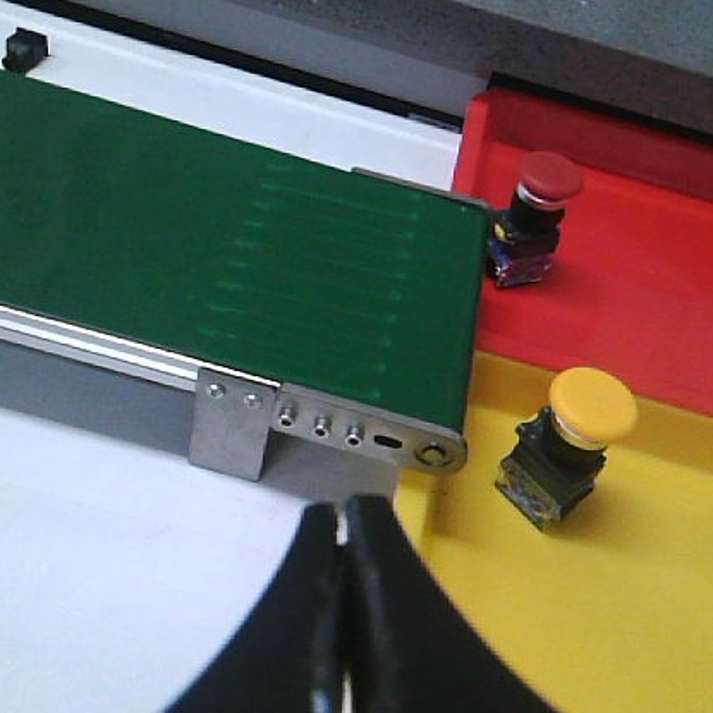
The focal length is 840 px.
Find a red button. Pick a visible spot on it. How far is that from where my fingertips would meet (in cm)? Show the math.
Where the fingertips would meet: pixel (363, 568), depth ≈ 11.7 cm
Red button: pixel (550, 176), depth ≈ 46.1 cm
Ahead = object depth - fingertip depth = 46.1 - 11.7 = 34.4 cm
Right of the fingertips ≈ 11.1 cm
Down from the fingertips ≈ -11.9 cm
Distance = √(ahead² + right² + down²) = √(34.4² + 11.1² + (-11.9)²) = 38.1 cm
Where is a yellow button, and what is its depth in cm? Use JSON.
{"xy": [593, 406], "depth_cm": 35.4}
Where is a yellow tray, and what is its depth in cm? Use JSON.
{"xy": [703, 617], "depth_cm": 38.3}
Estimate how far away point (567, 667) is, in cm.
35.7
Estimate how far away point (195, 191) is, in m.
0.409
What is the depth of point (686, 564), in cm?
40.1
